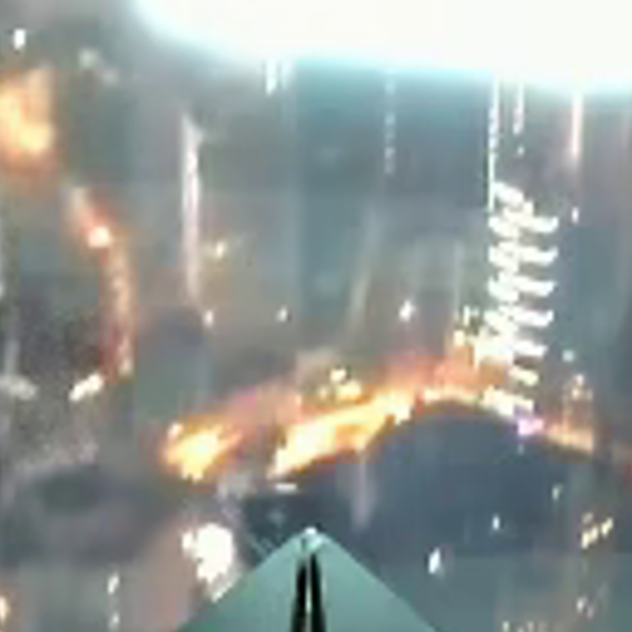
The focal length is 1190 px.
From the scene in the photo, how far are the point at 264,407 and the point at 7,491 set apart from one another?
0.08m

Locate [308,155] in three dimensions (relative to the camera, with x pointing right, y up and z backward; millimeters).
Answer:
(-2, 45, -339)

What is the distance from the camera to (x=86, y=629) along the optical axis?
0.34m

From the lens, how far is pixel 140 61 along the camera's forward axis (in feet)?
1.06

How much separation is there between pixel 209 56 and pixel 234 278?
61 millimetres

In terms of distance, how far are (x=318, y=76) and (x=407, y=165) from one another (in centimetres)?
3.6

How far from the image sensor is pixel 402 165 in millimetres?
347

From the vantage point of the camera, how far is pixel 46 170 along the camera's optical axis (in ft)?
1.04

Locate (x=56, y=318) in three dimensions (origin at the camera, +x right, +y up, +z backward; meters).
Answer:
(-0.071, -0.001, -0.323)

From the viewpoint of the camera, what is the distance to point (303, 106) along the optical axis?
1.104 ft

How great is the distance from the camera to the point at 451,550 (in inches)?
14.43

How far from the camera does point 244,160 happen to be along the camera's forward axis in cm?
33.3

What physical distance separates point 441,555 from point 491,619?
29 mm

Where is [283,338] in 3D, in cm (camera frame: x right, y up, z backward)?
(-0.9, -0.6, -34.3)

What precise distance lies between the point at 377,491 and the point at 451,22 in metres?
0.14

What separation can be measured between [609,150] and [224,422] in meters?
0.14

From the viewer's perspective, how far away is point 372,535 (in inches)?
14.11

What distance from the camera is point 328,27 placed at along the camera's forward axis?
335 millimetres
